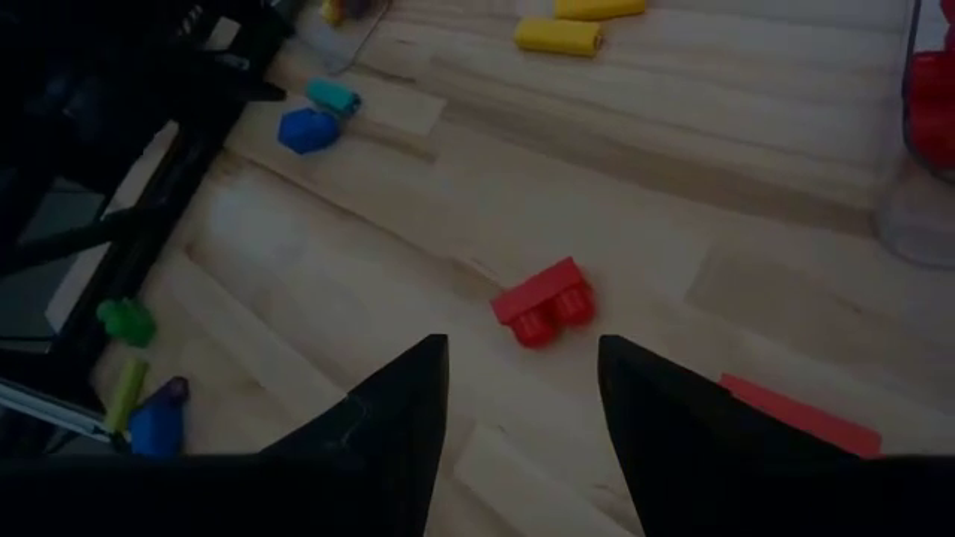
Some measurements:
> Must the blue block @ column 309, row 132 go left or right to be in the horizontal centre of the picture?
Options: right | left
right
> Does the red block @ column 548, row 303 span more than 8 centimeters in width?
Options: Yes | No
No
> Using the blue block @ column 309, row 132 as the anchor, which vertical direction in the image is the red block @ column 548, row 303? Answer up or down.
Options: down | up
down
